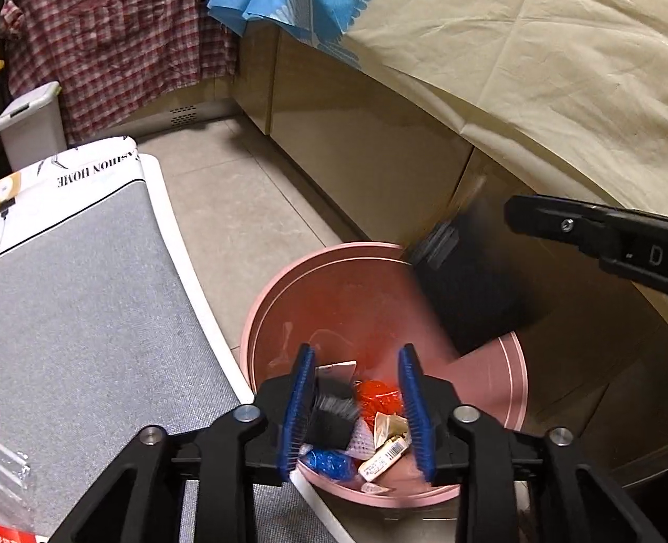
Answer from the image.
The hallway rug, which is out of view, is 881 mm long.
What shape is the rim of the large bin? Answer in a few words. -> Round, like a circle
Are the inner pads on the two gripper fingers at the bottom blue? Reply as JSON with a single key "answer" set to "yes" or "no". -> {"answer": "yes"}
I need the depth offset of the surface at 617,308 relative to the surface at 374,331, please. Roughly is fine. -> -17 cm
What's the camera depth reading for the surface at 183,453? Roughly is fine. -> 6 cm
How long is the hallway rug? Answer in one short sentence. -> The hallway rug is 881 mm long.
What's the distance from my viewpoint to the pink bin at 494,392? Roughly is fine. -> 27 cm
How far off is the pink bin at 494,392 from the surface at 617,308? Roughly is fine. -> 16 cm
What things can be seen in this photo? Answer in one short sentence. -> There is a pink bin with litter in it, a grey mat with a white edge, a cream cover, a red checked cloth, a small white bin and a black gripper.
